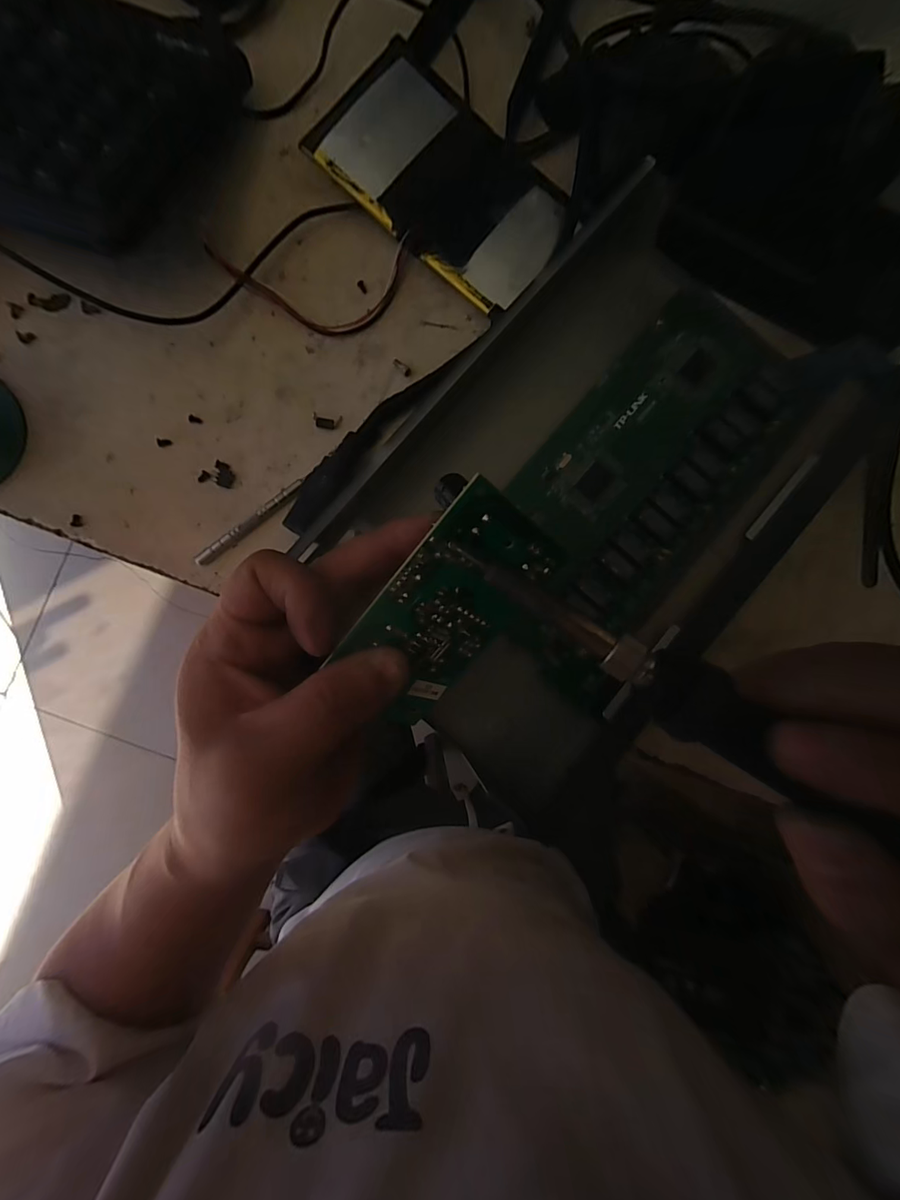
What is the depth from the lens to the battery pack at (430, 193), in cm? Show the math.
Edge pixels: (346, 90), (537, 276)
Real span across the view ≈ 14.8 cm
Span in pixels = √((537 - 346)² + (276 - 90)²) = 267 px
Focal length ≈ 430 px
Depth = focal length · real span / span in pixels = 430 · 14.8 / 267 = 23.8 cm
